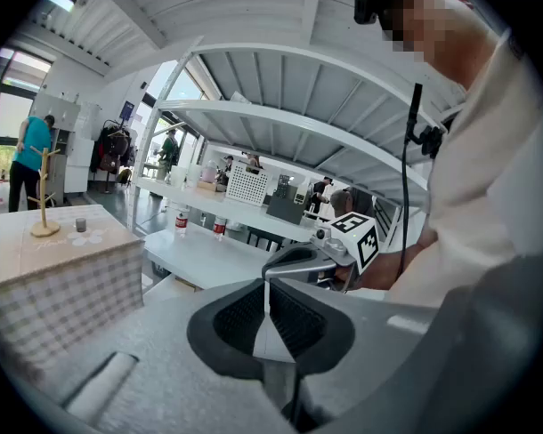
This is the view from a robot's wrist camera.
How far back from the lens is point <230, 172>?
~0.73 m
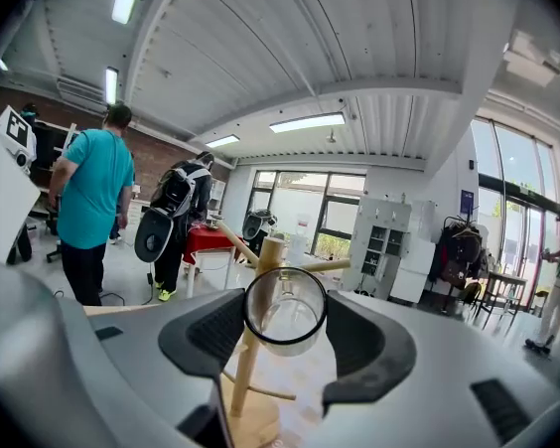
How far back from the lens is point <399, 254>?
~2.08 m
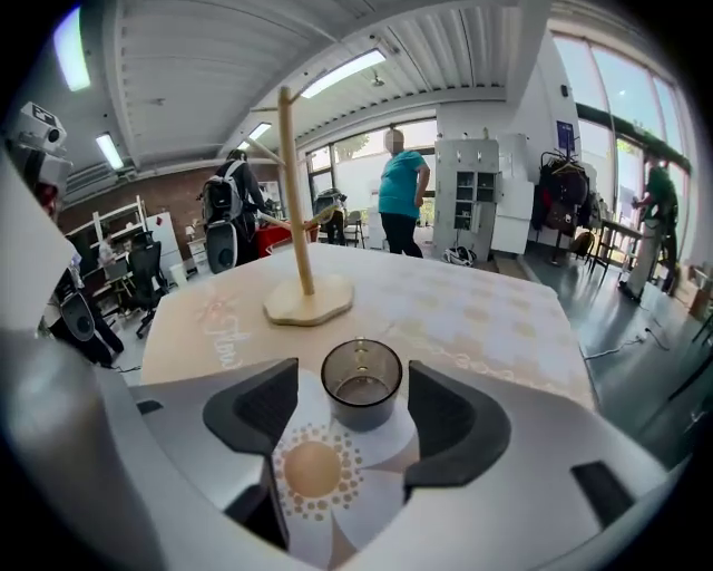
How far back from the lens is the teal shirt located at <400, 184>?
~1.50 m
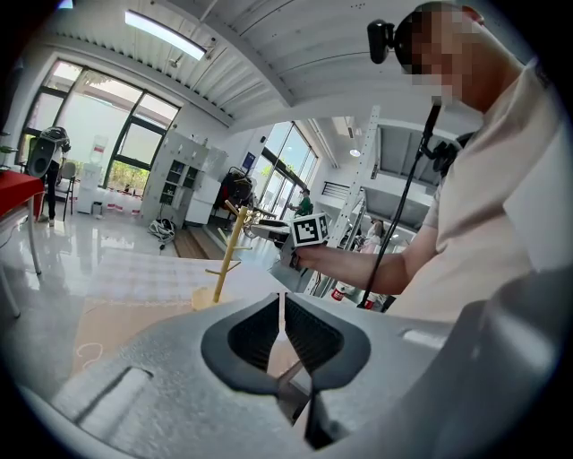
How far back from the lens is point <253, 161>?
~3.82 m
